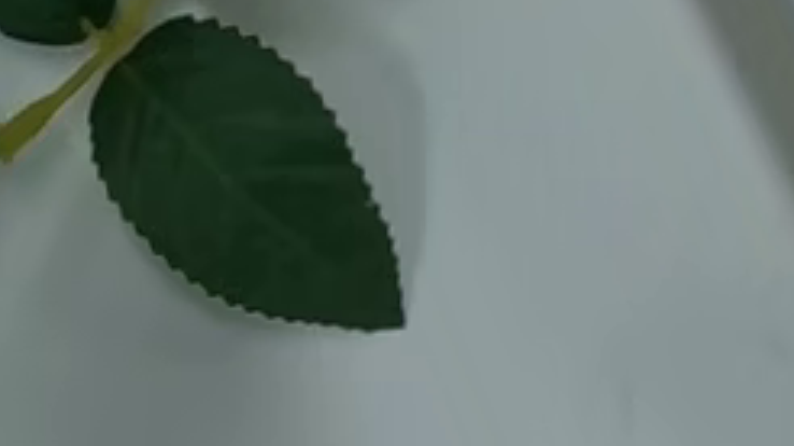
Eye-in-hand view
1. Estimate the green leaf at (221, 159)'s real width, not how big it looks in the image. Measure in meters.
0.033m
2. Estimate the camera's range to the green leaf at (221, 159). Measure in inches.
7.5in
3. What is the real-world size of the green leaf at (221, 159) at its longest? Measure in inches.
2.0in
